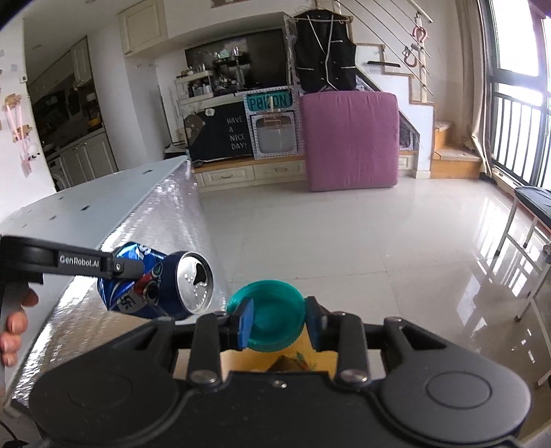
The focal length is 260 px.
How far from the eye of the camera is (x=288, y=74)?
67.16 inches

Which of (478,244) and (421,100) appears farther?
(421,100)

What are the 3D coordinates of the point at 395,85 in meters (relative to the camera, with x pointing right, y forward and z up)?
(0.899, 1.631, 1.216)

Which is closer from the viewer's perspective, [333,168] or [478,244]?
[478,244]

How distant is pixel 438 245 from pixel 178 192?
1.412 m

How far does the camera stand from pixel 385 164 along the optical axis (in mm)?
1835

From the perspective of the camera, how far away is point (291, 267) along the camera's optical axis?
136.6 centimetres

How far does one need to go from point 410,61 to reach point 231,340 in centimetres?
229.7

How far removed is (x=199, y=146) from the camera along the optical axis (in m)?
2.158

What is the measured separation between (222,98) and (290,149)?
2.406 feet

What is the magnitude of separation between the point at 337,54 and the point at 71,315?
204.5 centimetres

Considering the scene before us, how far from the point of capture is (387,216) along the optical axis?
1.642 m

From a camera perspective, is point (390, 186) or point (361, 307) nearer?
point (361, 307)

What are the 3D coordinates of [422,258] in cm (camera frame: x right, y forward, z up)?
(77.2, 126.2, -11.3)

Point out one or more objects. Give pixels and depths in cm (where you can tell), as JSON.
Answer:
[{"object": "purple mattress", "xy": [351, 137], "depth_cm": 174.5}, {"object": "bench", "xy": [533, 206]}, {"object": "teal cap", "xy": [271, 314], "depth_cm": 13.2}, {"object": "can", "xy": [161, 286]}]

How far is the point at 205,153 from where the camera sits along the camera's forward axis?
2.188m

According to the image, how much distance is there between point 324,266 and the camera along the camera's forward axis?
4.394 feet

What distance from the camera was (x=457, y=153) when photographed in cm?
193.6
